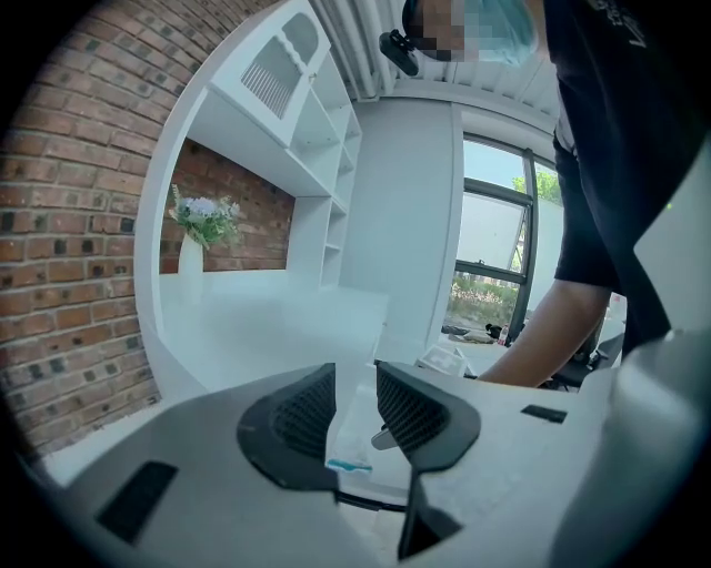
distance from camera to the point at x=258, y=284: 71.8 cm
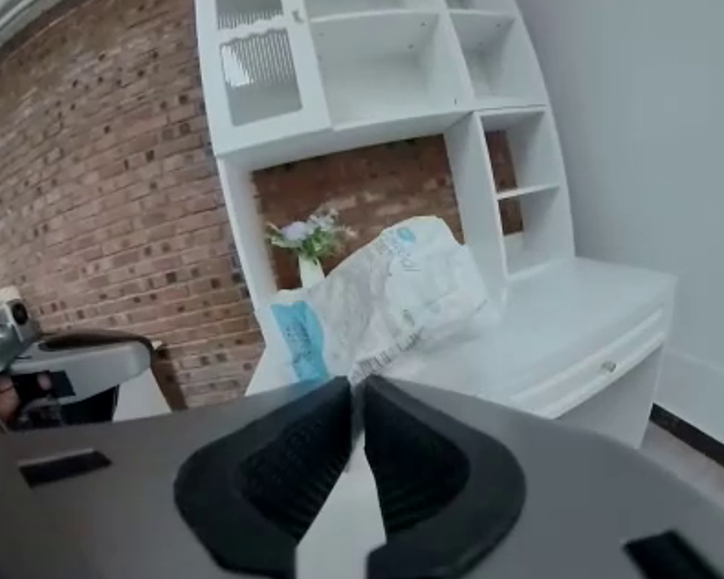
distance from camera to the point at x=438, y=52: 65.3 cm
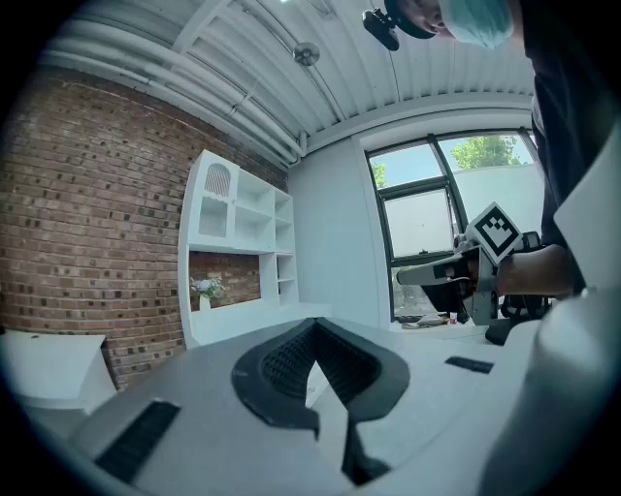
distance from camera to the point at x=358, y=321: 143.2 cm
